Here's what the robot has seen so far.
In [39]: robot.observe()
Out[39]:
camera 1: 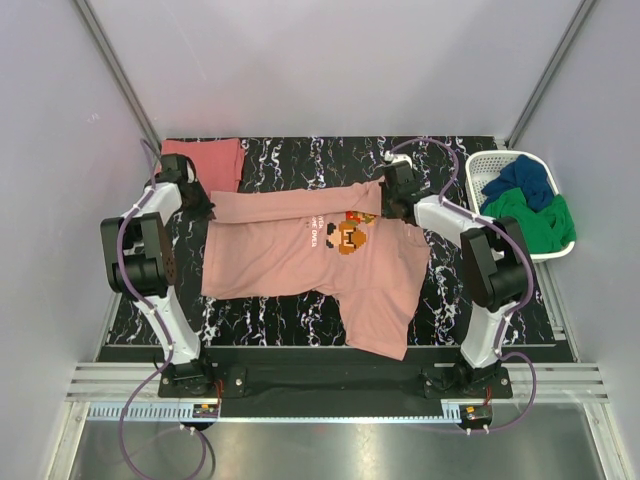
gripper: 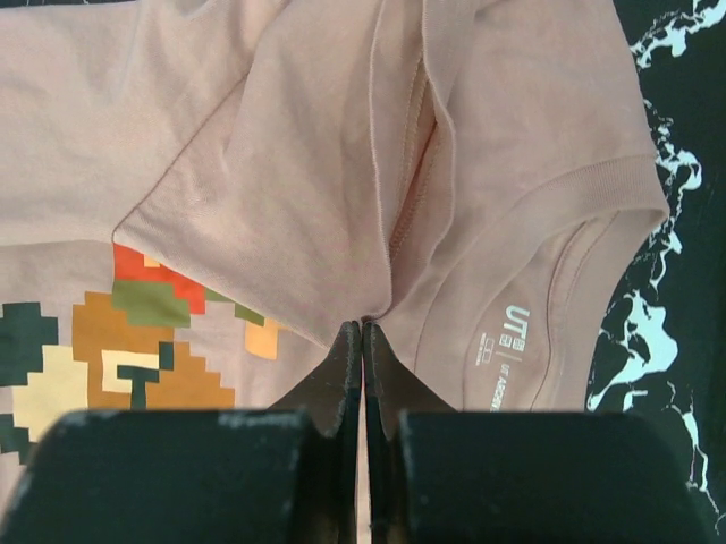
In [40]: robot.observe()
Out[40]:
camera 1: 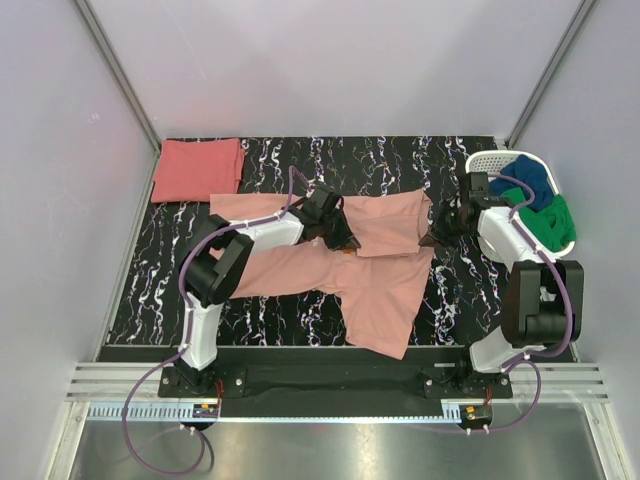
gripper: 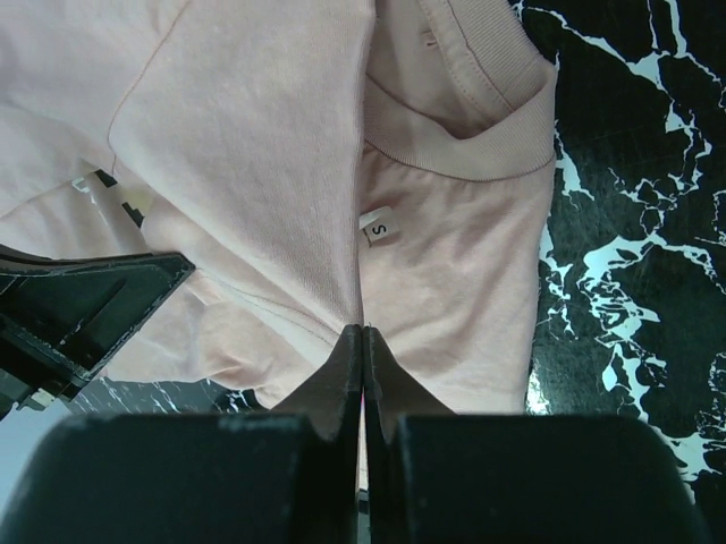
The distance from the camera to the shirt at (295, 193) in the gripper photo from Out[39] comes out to 181 mm.
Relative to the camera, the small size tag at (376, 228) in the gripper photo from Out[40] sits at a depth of 219 mm.
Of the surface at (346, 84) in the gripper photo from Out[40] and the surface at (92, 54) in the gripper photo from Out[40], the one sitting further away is the surface at (92, 54) in the gripper photo from Out[40].
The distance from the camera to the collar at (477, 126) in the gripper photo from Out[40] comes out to 172 mm.
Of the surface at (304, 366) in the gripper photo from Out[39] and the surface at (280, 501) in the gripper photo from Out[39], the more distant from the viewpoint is the surface at (304, 366) in the gripper photo from Out[39].
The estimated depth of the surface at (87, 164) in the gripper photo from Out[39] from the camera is 188 mm.
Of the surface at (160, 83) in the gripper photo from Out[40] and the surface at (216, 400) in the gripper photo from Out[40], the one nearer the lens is the surface at (160, 83) in the gripper photo from Out[40].
